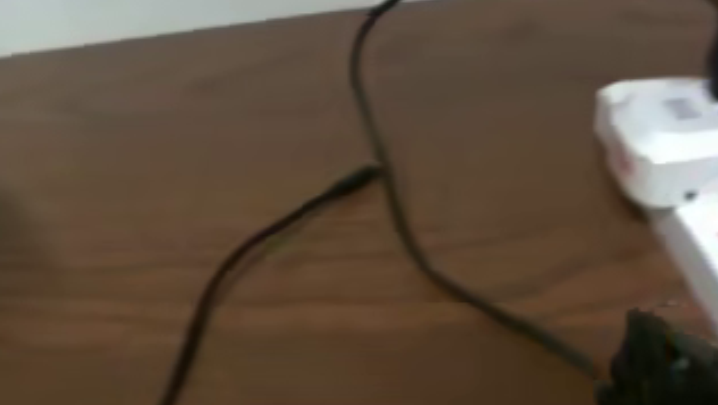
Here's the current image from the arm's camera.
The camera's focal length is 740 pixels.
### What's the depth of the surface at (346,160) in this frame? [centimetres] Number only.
43.6

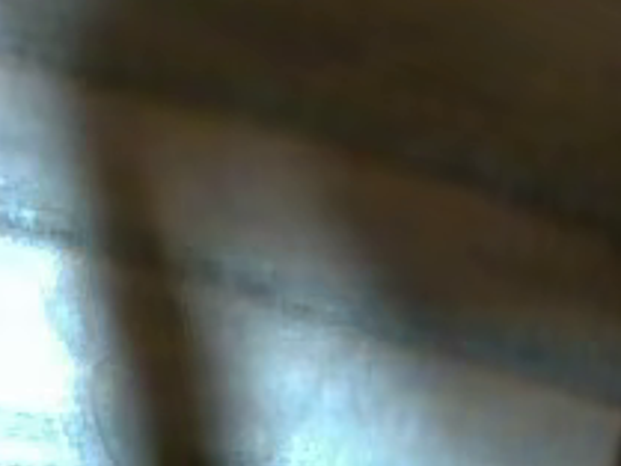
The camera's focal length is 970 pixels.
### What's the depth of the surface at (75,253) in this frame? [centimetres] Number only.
8.0

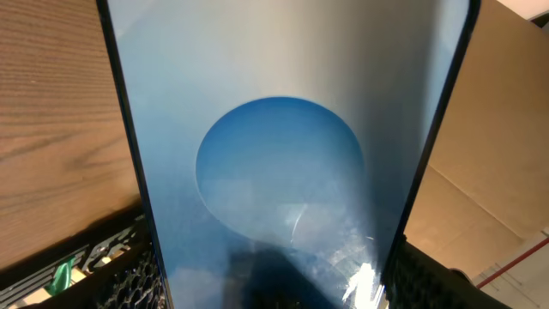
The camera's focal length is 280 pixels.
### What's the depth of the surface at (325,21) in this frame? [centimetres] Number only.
5.8

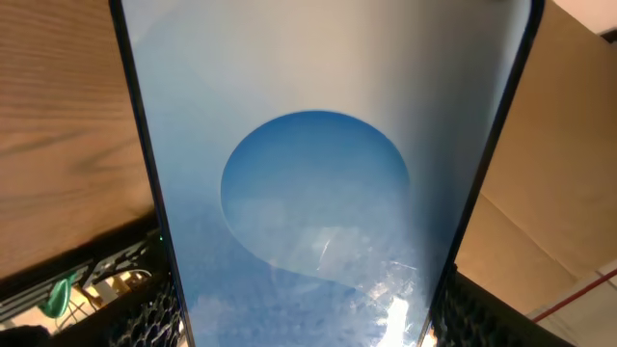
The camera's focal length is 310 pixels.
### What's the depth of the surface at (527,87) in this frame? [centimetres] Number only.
72.9

